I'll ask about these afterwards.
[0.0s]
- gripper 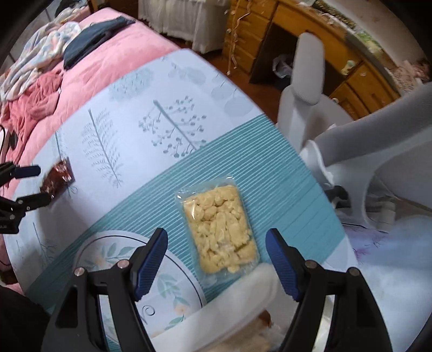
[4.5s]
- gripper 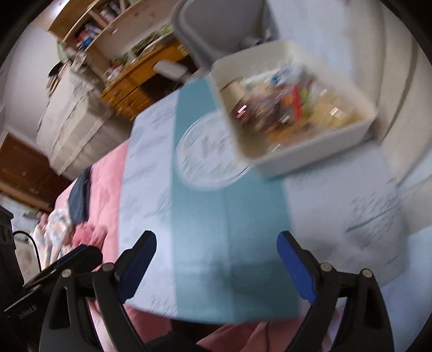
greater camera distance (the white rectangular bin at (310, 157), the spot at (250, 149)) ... the spot at (250, 149)
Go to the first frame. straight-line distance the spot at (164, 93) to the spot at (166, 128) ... 69 mm
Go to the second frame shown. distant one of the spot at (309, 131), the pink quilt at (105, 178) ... the pink quilt at (105, 178)
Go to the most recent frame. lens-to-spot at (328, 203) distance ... 225 mm
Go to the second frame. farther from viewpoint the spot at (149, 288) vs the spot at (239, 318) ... the spot at (149, 288)
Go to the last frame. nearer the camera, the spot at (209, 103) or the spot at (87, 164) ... the spot at (209, 103)
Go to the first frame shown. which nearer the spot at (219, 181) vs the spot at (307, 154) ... the spot at (219, 181)
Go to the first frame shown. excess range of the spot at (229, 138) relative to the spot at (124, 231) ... 37 mm
